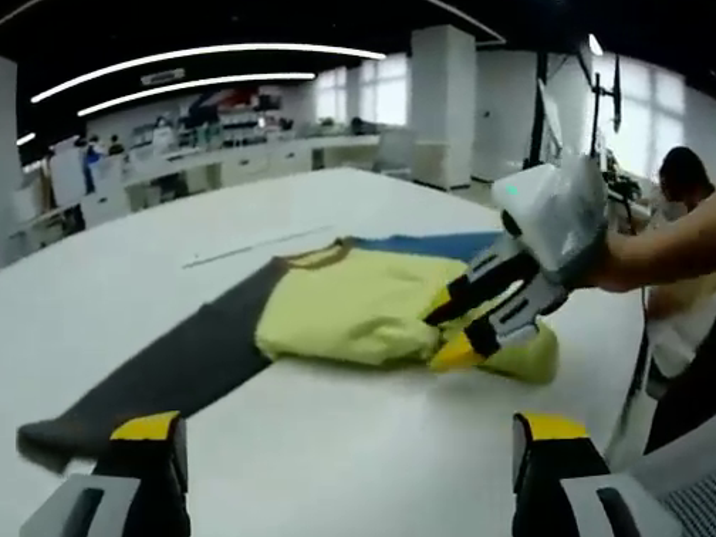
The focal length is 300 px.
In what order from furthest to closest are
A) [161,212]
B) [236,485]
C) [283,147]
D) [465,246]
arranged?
1. [283,147]
2. [161,212]
3. [465,246]
4. [236,485]

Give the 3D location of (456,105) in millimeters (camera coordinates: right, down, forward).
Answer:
(1458, -2410, 3817)

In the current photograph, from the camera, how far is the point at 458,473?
0.558 feet

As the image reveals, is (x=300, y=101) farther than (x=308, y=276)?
Yes

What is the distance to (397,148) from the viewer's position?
7.783 feet

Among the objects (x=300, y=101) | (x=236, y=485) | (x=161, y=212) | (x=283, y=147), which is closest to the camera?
(x=236, y=485)

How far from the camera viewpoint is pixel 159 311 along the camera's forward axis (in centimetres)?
33.6

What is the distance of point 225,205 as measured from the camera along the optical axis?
77.8 cm

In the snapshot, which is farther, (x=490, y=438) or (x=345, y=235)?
(x=345, y=235)

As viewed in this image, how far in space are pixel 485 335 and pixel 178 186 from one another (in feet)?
16.678

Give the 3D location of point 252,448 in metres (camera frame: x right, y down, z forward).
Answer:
(-0.079, 0.134, 0.187)

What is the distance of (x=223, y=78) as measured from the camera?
472.3cm

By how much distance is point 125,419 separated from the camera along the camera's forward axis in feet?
0.604

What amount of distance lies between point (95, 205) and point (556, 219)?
2467 mm

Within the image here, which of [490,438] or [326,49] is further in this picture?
[326,49]

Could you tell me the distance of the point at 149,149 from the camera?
5.780 ft

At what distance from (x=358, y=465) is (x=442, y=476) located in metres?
0.061

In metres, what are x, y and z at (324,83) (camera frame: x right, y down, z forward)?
(-0.684, -4.048, 5.648)

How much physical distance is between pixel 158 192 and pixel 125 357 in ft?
15.965

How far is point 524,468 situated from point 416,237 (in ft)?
1.607

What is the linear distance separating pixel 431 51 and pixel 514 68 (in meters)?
1.392

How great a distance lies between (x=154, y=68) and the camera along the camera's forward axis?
380.0 centimetres

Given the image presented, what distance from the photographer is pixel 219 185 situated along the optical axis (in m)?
2.249
